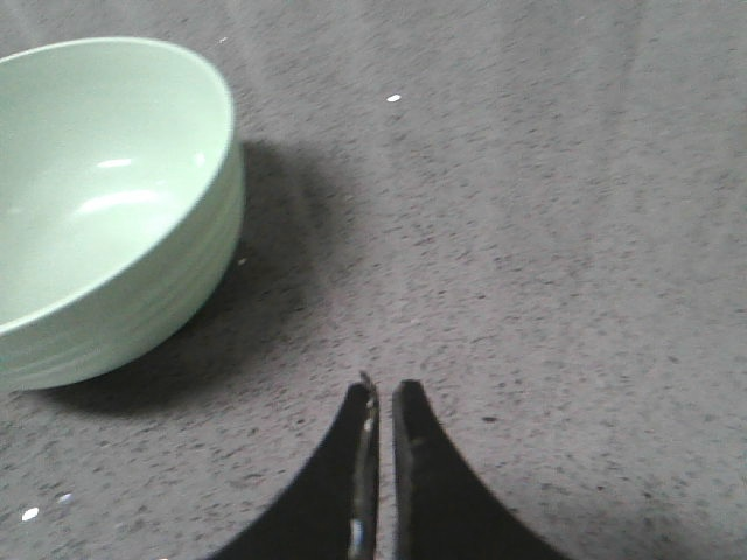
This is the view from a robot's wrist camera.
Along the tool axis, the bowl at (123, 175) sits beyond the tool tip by 0.247 metres.
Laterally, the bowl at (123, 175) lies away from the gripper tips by 0.150 metres to the left.
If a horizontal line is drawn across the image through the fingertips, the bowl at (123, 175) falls above it.
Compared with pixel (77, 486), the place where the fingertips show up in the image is higher.
